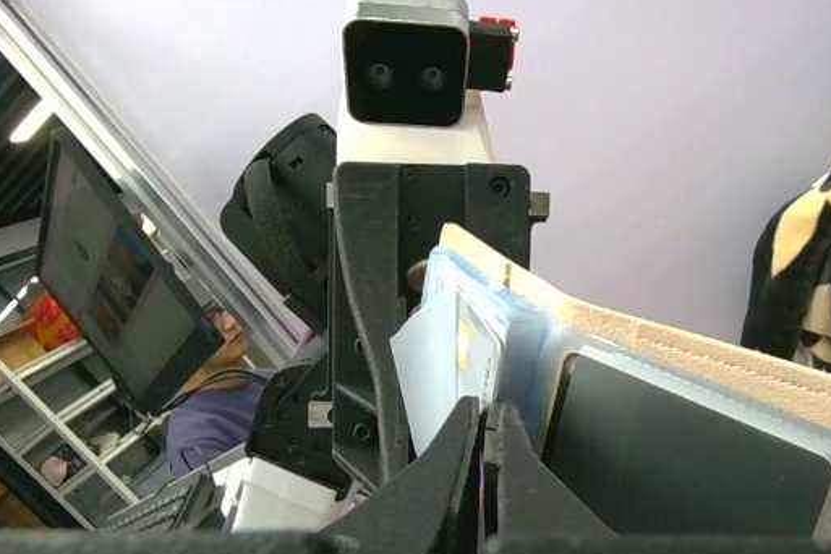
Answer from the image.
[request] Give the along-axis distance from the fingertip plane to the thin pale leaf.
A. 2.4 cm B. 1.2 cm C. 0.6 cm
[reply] A.
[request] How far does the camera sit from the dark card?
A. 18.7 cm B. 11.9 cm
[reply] B.
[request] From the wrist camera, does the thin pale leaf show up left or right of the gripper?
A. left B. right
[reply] A.
